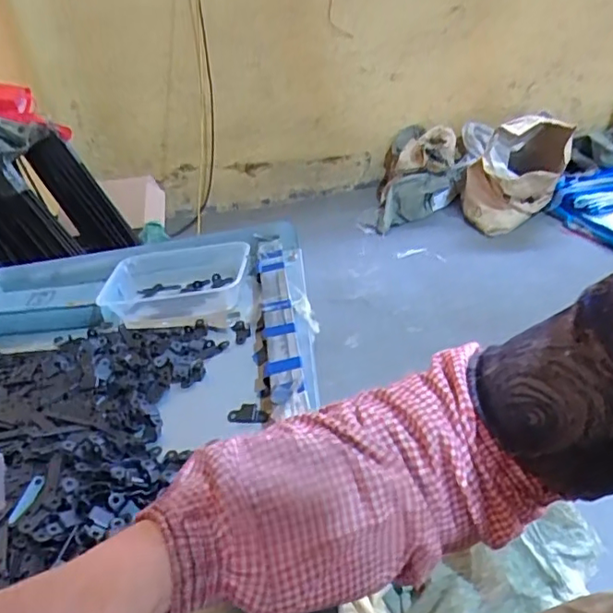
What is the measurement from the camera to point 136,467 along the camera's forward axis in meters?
0.44

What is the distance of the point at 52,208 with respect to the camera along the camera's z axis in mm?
1812

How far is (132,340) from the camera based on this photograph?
0.61 meters

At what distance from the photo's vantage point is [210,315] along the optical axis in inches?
25.16

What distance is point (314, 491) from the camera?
0.31 m

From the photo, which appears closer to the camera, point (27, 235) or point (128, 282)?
point (128, 282)

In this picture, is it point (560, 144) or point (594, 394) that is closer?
point (594, 394)

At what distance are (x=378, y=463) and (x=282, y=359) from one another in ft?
0.68

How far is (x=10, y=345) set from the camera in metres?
0.66

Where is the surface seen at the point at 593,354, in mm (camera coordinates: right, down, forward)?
(146, 25, 296)

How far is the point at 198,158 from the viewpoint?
264.5cm

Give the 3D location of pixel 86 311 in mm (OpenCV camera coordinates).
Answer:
(-246, 6, 649)

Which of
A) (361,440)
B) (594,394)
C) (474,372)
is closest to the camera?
(594,394)

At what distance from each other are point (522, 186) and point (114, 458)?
87.42 inches

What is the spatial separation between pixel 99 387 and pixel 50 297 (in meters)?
0.19

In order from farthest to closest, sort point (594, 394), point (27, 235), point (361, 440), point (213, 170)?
1. point (213, 170)
2. point (27, 235)
3. point (361, 440)
4. point (594, 394)

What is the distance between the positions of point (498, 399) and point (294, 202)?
2.64 meters

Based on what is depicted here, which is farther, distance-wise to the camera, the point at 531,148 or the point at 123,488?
the point at 531,148

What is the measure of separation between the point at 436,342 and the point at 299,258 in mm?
1472

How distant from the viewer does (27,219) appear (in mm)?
1540

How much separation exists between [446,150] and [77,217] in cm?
167.6

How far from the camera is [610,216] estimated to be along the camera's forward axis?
2317 millimetres

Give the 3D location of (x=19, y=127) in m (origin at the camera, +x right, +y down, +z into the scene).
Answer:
(-0.705, -0.439, 1.427)
